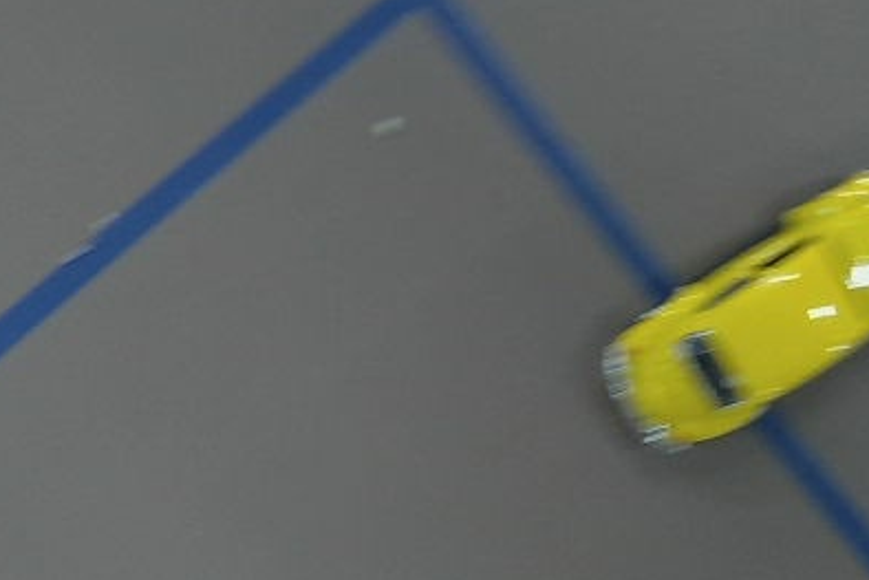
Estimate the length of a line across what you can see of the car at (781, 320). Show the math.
Real size ≈ 4.4 cm
Edge pixels: (739, 257), (817, 374)
Apparent size = √((817 − 739)² + (374 − 257)²) = 141 px
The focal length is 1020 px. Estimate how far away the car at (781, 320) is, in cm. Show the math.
Distance from the camera = focal length × real size / apparent size = 1020 × 4.4 / 141 = 31.8 cm
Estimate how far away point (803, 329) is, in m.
0.314
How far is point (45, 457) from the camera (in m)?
0.326
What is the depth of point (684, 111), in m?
0.339
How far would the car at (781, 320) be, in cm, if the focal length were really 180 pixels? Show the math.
Distance from the camera = focal length × real size / apparent size = 180 × 4.4 / 141 = 5.6 cm
